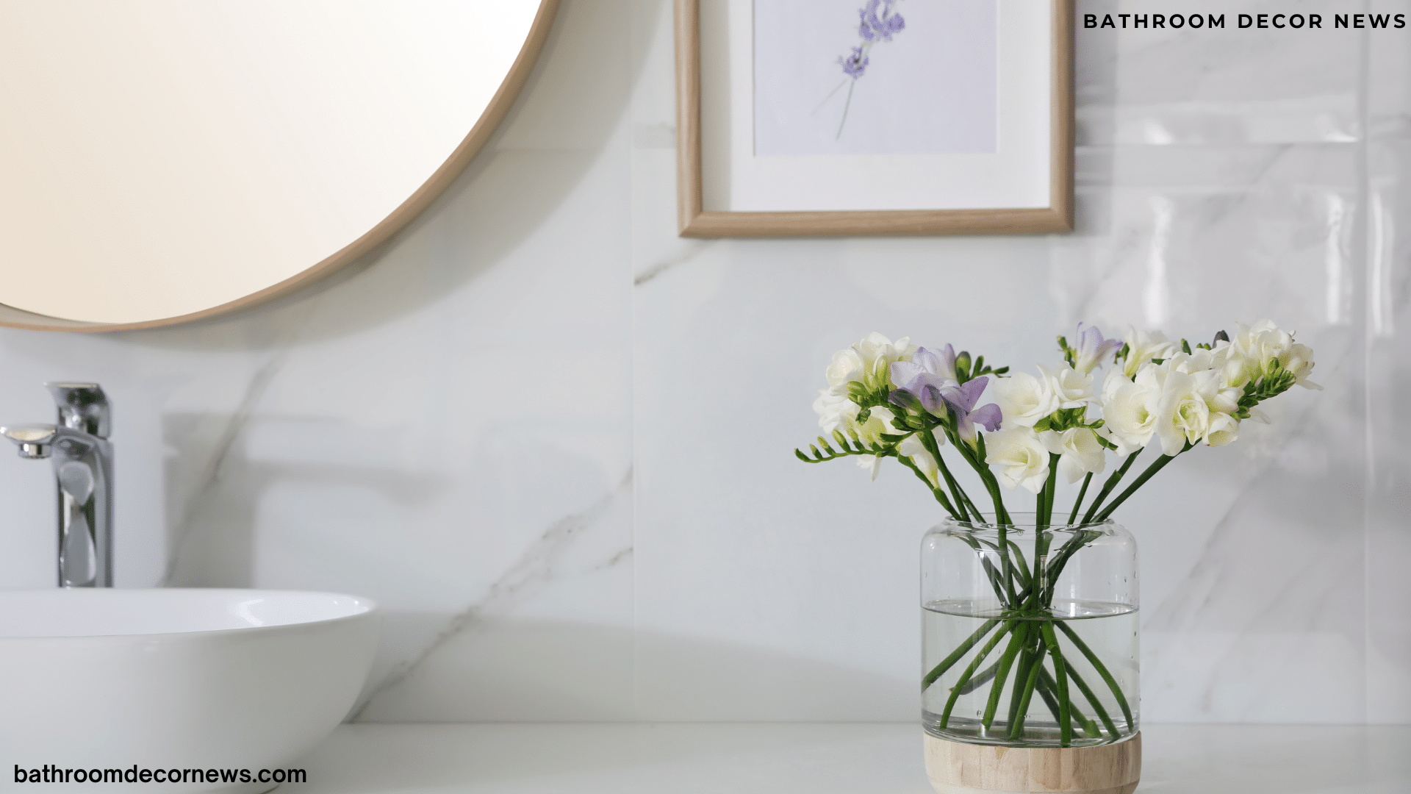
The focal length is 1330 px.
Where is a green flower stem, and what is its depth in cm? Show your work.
Location: (998, 509)
Edges: (975, 435), (1018, 602)
Apparent span = √((1018 - 975)² + (602 - 435)²) = 172 px
Real span ≈ 10.5 cm
Distance = focal length · real span / apparent span = 1330 · 10.5 / 172 = 81.2 cm
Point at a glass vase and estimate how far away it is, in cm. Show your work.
Location: (1029, 631)
Edges: (987, 516), (1063, 745)
Apparent span = √((1063 - 987)² + (745 - 516)²) = 241 px
Real span ≈ 14.8 cm
Distance = focal length · real span / apparent span = 1330 · 14.8 / 241 = 81.7 cm
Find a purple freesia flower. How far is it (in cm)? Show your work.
Location: (946, 390)
Edges: (894, 362), (998, 428)
Apparent span = √((998 - 894)² + (428 - 362)²) = 123 px
Real span ≈ 7.2 cm
Distance = focal length · real span / apparent span = 1330 · 7.2 / 123 = 77.9 cm
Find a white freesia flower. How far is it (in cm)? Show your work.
Location: (866, 362)
Edges: (829, 378), (910, 342)
Apparent span = √((910 - 829)² + (378 - 342)²) = 89 px
Real span ≈ 5.4 cm
Distance = focal length · real span / apparent span = 1330 · 5.4 / 89 = 80.7 cm
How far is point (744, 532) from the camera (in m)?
1.002
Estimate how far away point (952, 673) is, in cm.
83.1
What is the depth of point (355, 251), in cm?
99.2
